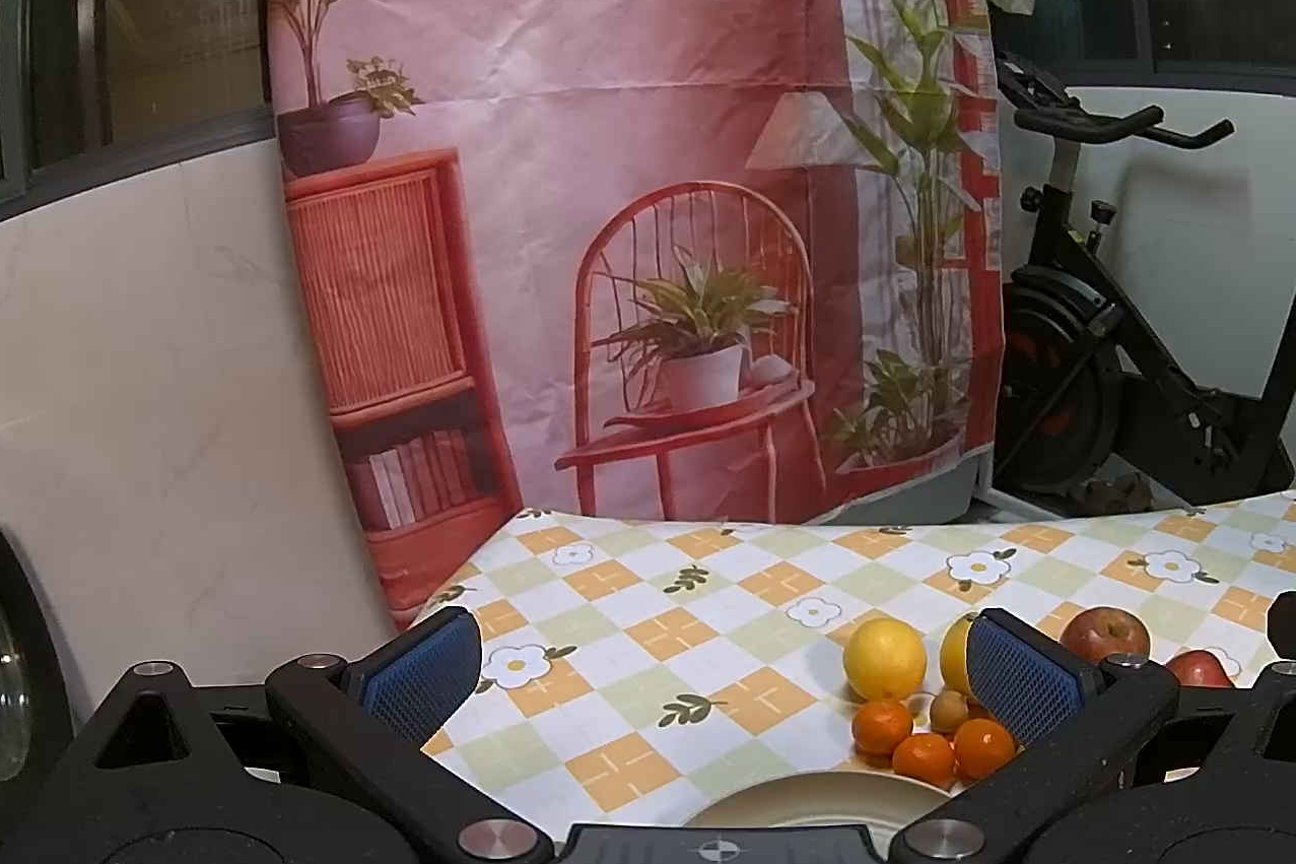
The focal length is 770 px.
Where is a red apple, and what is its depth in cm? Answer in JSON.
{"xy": [1099, 632], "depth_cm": 43.7}
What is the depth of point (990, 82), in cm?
129.1
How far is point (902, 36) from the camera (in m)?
1.153
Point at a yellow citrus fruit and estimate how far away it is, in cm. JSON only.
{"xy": [885, 660], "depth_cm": 46.2}
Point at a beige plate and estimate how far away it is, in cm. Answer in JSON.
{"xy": [885, 801], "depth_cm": 38.4}
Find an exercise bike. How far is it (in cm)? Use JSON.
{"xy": [1077, 407], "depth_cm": 145.5}
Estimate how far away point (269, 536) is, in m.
1.054
